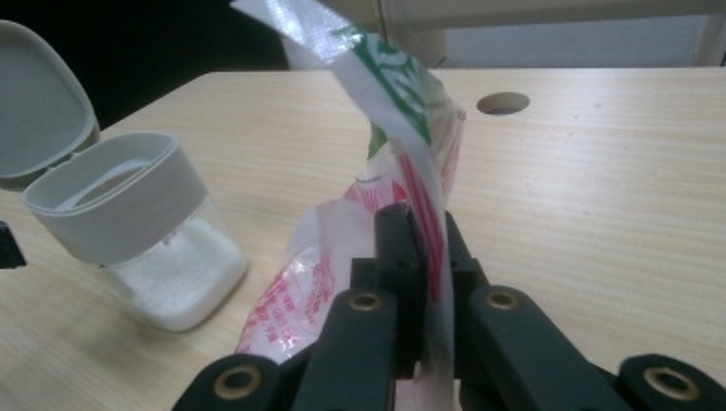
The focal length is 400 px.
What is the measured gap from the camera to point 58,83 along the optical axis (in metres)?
0.24

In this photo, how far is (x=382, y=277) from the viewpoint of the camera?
3.08 inches

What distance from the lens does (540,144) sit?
325 mm

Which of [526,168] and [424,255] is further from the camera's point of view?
[526,168]

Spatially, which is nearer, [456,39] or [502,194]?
[502,194]

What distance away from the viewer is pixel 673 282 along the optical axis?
0.669ft

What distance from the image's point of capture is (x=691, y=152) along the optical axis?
277 millimetres

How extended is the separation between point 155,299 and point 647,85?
1.426 feet

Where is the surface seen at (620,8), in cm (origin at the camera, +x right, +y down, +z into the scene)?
(89.0, -68.3, 136.2)

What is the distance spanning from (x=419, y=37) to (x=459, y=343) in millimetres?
2114

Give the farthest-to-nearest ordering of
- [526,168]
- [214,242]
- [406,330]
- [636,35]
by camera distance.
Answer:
1. [636,35]
2. [526,168]
3. [214,242]
4. [406,330]

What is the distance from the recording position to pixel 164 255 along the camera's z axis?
23.1 cm

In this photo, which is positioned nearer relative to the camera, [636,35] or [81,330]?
[81,330]

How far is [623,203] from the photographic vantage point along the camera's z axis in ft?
0.83

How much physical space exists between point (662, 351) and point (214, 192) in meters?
0.35

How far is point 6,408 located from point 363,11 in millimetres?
1836

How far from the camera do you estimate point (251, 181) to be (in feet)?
1.26

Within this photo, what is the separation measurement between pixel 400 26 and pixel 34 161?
1.78 metres

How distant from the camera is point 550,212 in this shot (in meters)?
0.26

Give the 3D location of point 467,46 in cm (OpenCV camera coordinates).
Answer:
(61.9, -94.1, 236.6)

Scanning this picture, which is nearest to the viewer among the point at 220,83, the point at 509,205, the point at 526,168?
the point at 509,205

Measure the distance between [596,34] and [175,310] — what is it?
253.2cm

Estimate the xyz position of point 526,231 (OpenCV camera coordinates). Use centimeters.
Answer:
(10.5, 1.7, 25.5)
